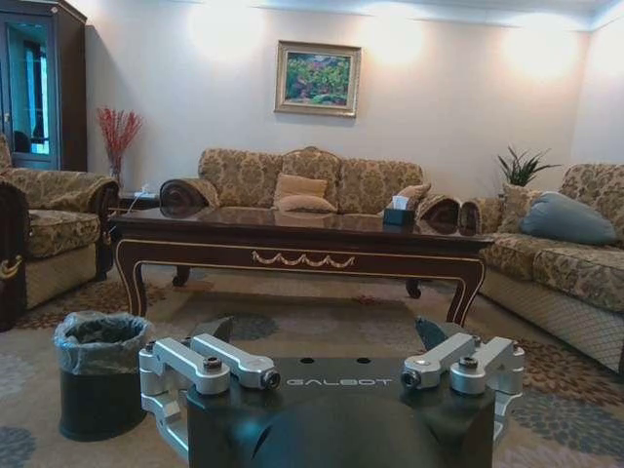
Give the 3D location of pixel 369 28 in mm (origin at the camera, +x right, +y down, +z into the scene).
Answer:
(597, -2001, 3643)

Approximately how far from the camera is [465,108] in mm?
3758

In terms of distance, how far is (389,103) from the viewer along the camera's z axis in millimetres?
3740

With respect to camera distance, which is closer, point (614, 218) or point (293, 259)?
point (293, 259)

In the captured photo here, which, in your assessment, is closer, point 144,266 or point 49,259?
point 49,259

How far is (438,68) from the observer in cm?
370.3

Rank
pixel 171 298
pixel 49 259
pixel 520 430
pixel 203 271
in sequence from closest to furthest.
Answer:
pixel 520 430
pixel 49 259
pixel 171 298
pixel 203 271

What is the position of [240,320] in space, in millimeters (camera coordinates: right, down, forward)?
(-338, 425, 1946)

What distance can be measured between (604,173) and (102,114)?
3965 millimetres

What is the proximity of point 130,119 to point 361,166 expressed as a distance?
7.370 feet

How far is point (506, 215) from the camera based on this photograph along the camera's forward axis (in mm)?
2544

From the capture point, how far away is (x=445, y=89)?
373.0 centimetres

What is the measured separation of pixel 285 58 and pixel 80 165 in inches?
86.13

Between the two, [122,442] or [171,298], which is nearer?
[122,442]

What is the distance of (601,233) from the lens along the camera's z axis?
6.907 feet

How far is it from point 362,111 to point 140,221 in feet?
8.87

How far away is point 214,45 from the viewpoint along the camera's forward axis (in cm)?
363.0

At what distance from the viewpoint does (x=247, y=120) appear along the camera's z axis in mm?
3730

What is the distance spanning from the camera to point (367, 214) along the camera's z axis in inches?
134.46

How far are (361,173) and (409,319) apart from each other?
175.1 cm

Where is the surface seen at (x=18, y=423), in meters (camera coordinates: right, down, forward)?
(-0.806, 0.522, 1.060)

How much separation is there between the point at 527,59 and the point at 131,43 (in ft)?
12.62

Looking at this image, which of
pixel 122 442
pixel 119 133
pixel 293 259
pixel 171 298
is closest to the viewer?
pixel 122 442
